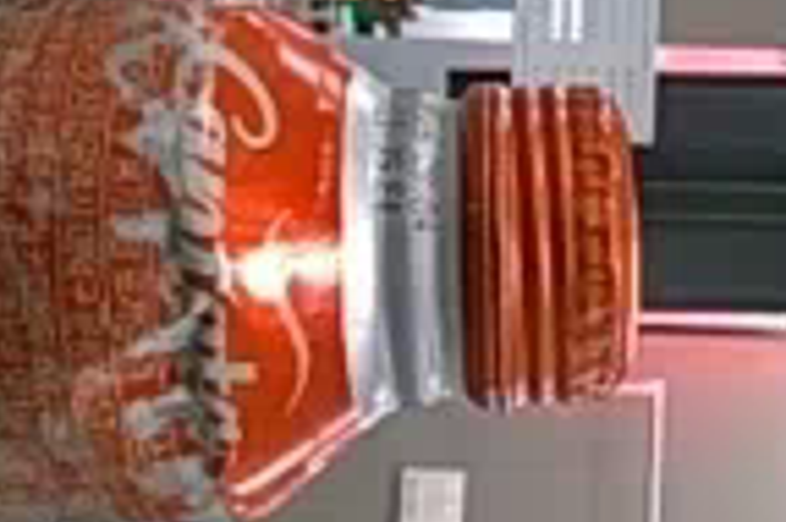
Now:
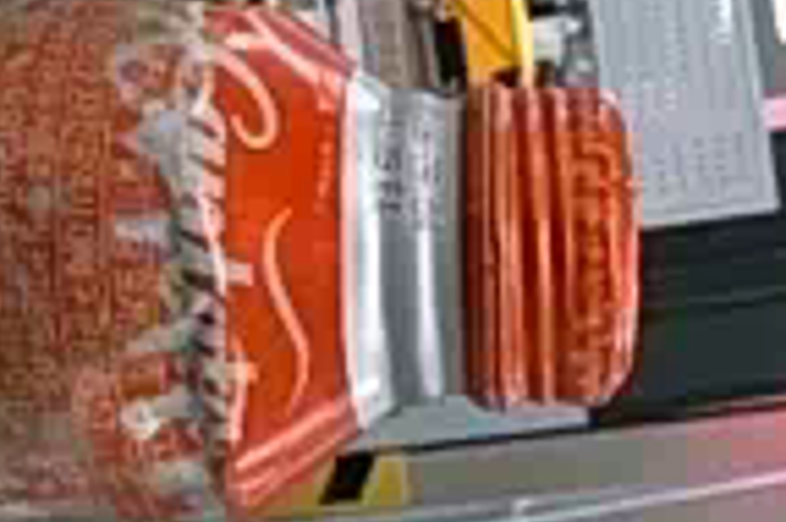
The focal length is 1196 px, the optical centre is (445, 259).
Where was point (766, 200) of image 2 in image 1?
[642, 134]
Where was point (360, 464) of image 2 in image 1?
hidden
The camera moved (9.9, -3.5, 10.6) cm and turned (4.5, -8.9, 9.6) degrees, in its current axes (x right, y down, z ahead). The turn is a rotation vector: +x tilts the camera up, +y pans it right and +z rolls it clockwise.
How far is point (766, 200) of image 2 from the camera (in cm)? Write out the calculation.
In image 1: (642, 134)
Lens distortion: small
With the camera's turn undone = (642, 134) rotated by (-4.5, 8.9, -9.6) degrees = (820, 177)
Parallax in x = 820 − 766 = 54 px
Pixels from centre = 820 − 445 = 375 px
Depth = (focal length × move right − pixels from centre × move ahead) ÷ parallax = (1196 × 9.9 − 375 × 10.6) ÷ 54 = (11840.4 − 3975) ÷ 54 = 7865.4 ÷ 54 = 145.7 cm
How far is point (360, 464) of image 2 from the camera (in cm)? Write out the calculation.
In image 1: hidden, so can't triangulate
Depth by eye ≈ 227.7 cm
